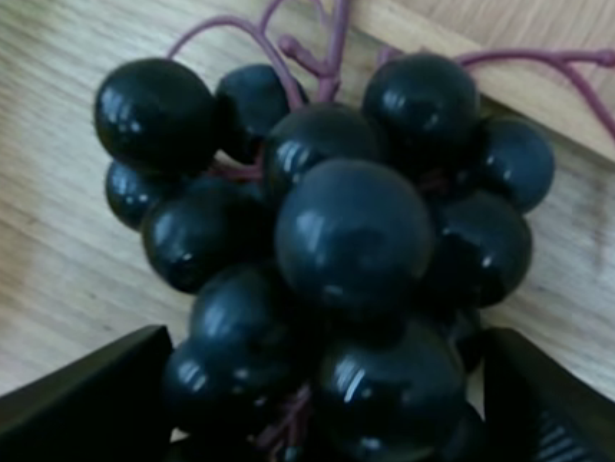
width of the grape @ 353,238? Use cm.
Answer:
2.1 cm
